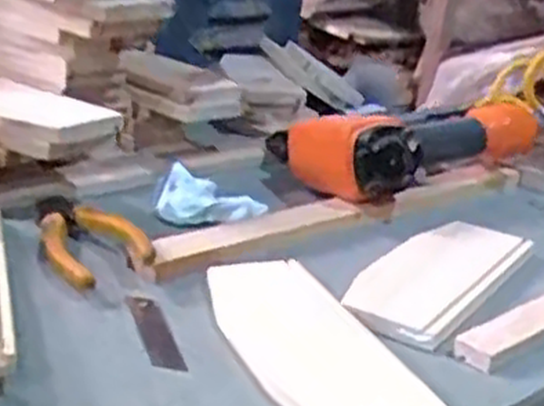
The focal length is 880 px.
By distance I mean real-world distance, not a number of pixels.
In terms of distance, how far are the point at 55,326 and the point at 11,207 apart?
0.172 meters

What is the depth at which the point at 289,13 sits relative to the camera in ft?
3.679

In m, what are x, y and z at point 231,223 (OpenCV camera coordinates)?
(-0.028, 0.014, 0.611)

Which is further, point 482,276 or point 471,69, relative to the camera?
point 471,69

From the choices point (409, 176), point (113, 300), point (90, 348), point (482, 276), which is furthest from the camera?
point (409, 176)

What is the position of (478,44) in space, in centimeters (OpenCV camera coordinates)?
(53.2, -40.7, 231.1)

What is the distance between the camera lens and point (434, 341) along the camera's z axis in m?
0.488

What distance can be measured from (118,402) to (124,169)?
0.328 meters

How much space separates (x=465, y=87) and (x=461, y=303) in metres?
1.725

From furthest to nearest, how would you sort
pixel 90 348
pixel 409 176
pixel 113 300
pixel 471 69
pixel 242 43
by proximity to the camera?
pixel 471 69 > pixel 242 43 > pixel 409 176 > pixel 113 300 > pixel 90 348

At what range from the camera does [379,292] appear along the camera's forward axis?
51.9 cm

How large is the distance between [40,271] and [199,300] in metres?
0.101

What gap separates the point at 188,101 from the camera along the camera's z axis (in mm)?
696

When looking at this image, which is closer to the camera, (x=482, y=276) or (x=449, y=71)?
(x=482, y=276)

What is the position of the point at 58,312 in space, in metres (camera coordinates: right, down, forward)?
(-0.119, 0.061, 0.489)

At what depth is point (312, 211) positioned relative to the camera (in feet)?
2.069

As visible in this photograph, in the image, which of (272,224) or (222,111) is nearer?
(272,224)

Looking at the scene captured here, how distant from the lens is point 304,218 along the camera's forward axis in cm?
61.7

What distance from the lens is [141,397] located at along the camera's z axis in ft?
1.362

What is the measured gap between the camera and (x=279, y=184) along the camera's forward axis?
74.1cm

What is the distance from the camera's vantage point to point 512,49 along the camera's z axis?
2.244m

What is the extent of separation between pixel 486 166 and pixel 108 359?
45.1 centimetres

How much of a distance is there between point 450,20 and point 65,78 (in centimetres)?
181.5
